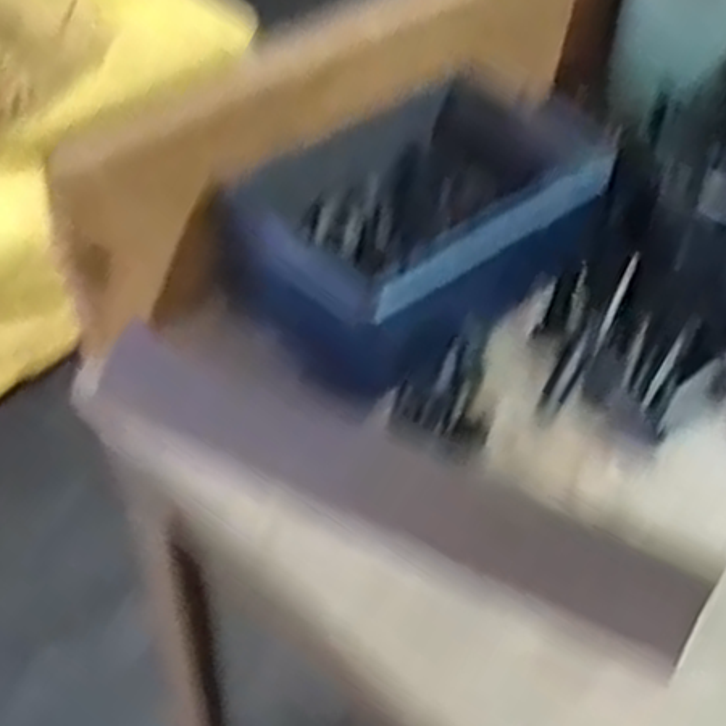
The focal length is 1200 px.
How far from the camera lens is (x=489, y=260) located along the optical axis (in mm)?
478

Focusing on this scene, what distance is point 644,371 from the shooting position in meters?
0.490

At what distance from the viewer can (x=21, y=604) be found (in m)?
1.358

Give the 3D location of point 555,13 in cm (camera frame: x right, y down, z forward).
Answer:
(9.5, -17.3, 60.2)

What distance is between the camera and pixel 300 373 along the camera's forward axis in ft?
1.614

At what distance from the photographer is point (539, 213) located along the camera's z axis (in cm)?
49.1

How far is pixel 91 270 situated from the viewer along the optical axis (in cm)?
47.7

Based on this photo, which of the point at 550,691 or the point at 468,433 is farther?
the point at 468,433

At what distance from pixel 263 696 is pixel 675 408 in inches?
29.71

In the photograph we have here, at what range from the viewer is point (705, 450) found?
1.539 feet

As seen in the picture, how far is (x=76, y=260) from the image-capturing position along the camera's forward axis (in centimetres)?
47.6

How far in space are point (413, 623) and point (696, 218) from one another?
22.8 centimetres

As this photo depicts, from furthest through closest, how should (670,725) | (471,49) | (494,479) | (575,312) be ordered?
(471,49) > (575,312) > (494,479) > (670,725)

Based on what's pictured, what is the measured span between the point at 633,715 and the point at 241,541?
0.153 metres

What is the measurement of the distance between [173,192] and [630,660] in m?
0.251

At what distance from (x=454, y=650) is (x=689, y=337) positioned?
0.172m

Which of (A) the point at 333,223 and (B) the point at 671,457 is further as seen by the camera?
(A) the point at 333,223

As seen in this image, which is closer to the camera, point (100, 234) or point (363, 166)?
point (100, 234)

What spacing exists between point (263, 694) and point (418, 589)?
0.759 metres

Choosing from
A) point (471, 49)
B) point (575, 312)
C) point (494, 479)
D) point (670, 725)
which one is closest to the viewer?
point (670, 725)

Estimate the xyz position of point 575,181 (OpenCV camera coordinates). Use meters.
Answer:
(0.088, -0.075, 0.503)

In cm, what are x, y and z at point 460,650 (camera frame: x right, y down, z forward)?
(3.3, 9.8, 40.7)

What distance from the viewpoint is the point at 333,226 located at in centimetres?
51.6
